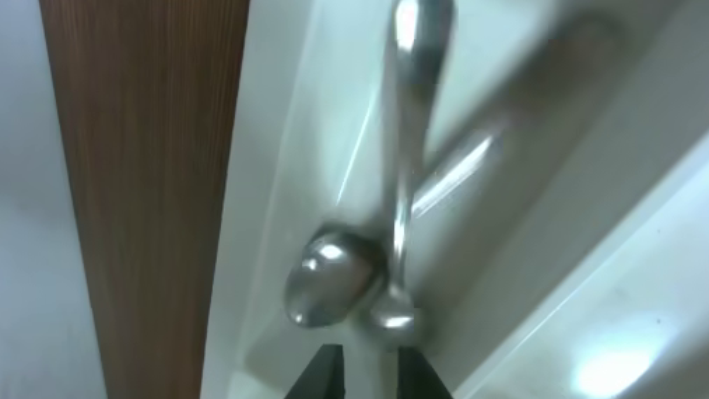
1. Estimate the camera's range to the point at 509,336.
0.151 m
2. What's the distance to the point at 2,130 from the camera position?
0.270 m
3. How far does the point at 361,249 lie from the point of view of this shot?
0.217 m
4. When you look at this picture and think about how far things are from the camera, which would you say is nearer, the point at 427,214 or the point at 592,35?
the point at 592,35
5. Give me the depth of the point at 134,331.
0.420 m
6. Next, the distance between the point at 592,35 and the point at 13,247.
0.377 m
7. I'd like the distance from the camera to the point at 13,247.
0.326 m
